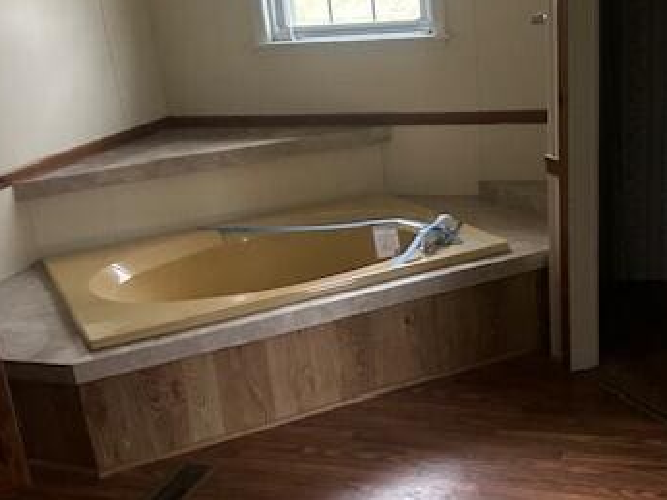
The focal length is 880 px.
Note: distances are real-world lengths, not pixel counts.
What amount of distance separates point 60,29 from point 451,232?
5.44 ft

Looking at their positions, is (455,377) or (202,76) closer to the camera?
(455,377)

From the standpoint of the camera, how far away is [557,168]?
2.64 meters

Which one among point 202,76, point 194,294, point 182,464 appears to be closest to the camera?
point 182,464

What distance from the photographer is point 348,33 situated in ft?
12.2

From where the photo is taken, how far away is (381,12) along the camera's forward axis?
3.65m

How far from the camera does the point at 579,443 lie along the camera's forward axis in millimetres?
2421

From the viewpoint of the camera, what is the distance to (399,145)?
3.71m

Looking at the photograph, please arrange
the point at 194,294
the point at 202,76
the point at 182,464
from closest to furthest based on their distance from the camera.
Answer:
the point at 182,464 < the point at 194,294 < the point at 202,76

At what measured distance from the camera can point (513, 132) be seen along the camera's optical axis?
138 inches

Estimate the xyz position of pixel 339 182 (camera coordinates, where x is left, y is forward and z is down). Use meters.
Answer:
(-0.03, 3.71, -0.28)

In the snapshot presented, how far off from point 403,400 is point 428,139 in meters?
1.29

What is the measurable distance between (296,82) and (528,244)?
132 centimetres

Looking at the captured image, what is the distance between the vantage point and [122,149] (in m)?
3.68

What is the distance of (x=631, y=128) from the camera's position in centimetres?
311

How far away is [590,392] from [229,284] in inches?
55.6

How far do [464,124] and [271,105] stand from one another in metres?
0.85

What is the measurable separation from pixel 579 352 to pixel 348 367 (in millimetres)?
761

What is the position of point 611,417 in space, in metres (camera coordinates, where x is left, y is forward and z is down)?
(-0.83, 2.53, 0.50)

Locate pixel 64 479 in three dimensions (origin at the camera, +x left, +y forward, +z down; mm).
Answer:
(759, 2533, 654)

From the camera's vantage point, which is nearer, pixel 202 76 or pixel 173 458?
pixel 173 458

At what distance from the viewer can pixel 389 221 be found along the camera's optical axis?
330 cm
